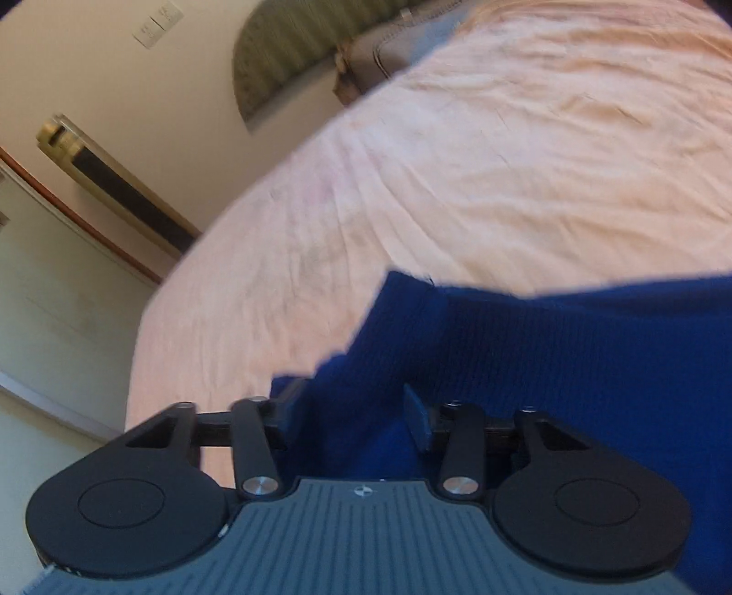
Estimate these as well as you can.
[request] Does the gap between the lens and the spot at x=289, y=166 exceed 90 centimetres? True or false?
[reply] false
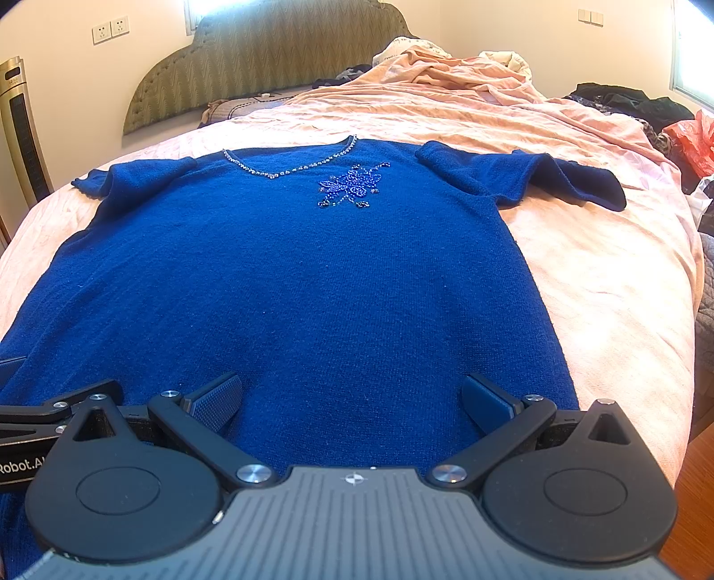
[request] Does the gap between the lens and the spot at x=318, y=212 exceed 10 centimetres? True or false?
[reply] true
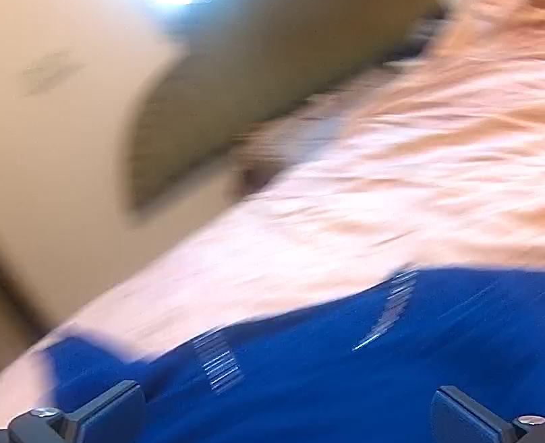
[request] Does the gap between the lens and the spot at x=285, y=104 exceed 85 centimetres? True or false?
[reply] true
